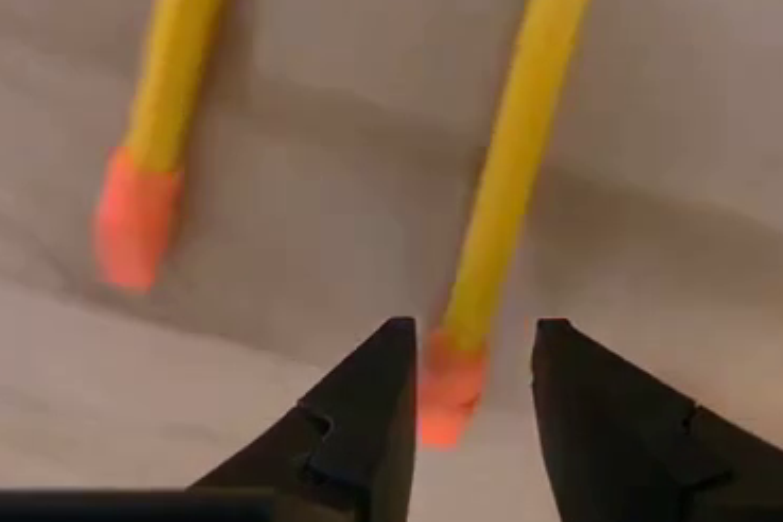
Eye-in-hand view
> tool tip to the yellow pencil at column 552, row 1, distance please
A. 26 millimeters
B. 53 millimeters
B
